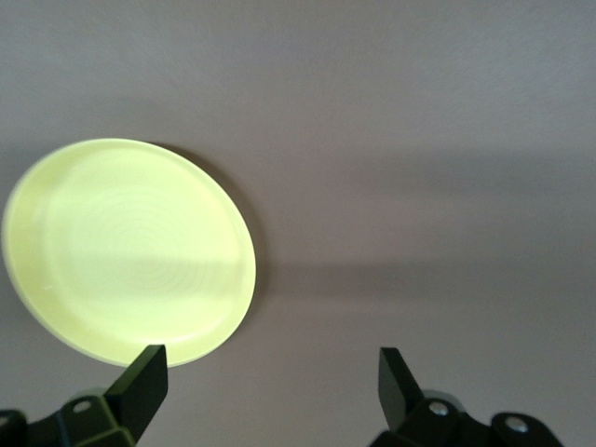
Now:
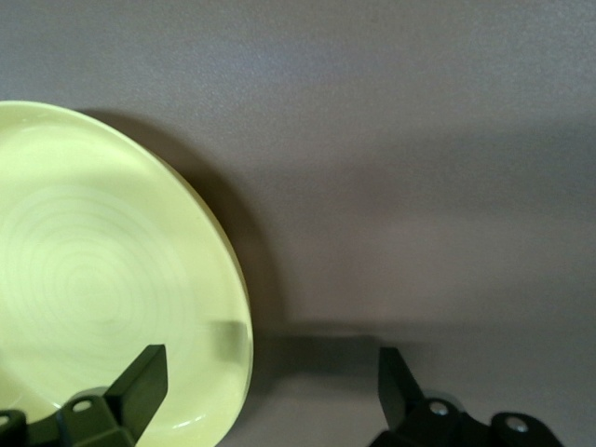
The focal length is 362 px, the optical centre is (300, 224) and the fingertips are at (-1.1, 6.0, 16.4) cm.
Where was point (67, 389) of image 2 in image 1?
[114, 318]
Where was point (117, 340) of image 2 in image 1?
[157, 283]
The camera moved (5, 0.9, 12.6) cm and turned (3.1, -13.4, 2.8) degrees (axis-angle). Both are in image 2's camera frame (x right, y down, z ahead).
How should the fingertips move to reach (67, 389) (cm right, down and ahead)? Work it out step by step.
Match in image 1: (114, 318)
Lens distortion: small
With the camera's turn undone = (114, 318) rotated by (-3.1, 13.4, -2.8) degrees = (214, 337)
Shift in x = 214 − 67 = 147 px
Pixels from centre = 214 − 300 = -86 px
Depth = (focal length × move right − pixels from centre × move ahead) / shift = (362 × 5 − (-86) × 12.6) / 147 = (1810 − (-1083.6)) / 147 = 2893.6 / 147 = 19.7 cm
Right of the camera ≈ -12.9 cm
Down from the camera ≈ 9.1 cm
Offset = (right, down, depth) − fingertips = (-12.9, 9.1, 19.7) − (-1.1, 6.0, 16.4) = (-11.8, 3.1, 3.3) cm
Between the fingers? no
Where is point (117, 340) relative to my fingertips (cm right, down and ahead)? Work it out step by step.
Match in image 1: (157, 283)
Lens distortion: small
With the camera's turn undone = (157, 283) rotated by (-3.1, 13.4, -2.8) degrees = (250, 304)
Shift in x = 250 − 117 = 133 px
Pixels from centre = 250 − 300 = -50 px
Depth = (focal length × move right − pixels from centre × move ahead) / shift = (362 × 5 − (-50) × 12.6) / 133 = (1810 − (-630)) / 133 = 2440 / 133 = 18.3 cm
Right of the camera = (x − centre x) × depth / focal length = (117 − 300) × 18.3 / 362 = -9.3 cm
Down from the camera = (y − centre y) × depth / focal length = (340 − 224) × 18.3 / 362 = 5.9 cm
Offset = (right, down, depth) − fingertips = (-9.3, 5.9, 18.3) − (-1.1, 6.0, 16.4) = (-8.2, -0.1, 1.9) cm
Between the fingers? no
